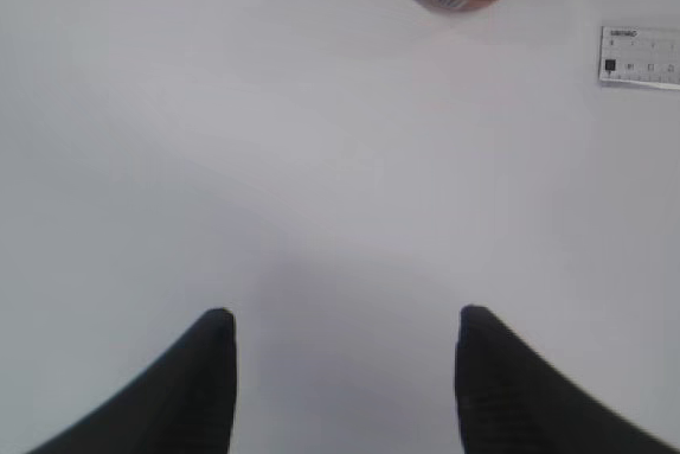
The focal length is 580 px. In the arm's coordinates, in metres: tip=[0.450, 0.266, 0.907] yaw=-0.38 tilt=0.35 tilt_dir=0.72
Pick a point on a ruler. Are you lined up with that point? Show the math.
Ruler: pixel (656, 58)
Where the gripper would land: (292, 252)
Offset right in the image: about 0.171 m
Offset up in the image: about 0.089 m
Image right, in the arm's axes = (cos(yaw), sin(yaw)) = (cos(-0.38), sin(-0.38)) = (0.929, -0.371)
Image up, in the arm's axes = (-sin(yaw), cos(yaw)) = (0.371, 0.929)
Move = offset right * image right + offset up * image up = 0.171 * (0.929, -0.371) + 0.089 * (0.371, 0.929) = (0.192, 0.019) m
New position = tip + move = (0.450, 0.266) + (0.192, 0.019) = (0.642, 0.285) m
Distance to move = sqrt(0.192^2 + 0.019^2) = 0.193 m
Lined up (within 0.02 m)? 0.193 >= 0.02, so no
